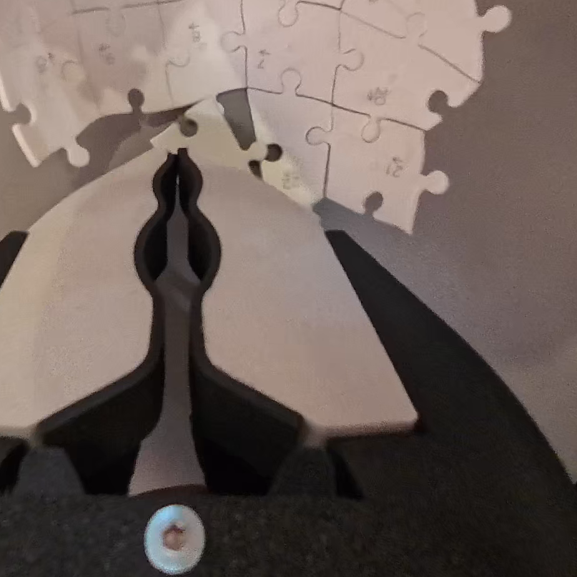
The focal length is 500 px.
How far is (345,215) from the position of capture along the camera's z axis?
16.1 cm

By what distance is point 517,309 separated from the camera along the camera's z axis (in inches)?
6.97

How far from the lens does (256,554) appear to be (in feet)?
0.178

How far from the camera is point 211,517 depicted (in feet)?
0.182

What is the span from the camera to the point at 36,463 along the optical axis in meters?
0.058

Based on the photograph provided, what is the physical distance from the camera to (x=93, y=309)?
0.250 feet

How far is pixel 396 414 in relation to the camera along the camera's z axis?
2.87 inches

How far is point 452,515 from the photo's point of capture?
6.5 cm

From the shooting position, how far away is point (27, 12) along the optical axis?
3.78 inches
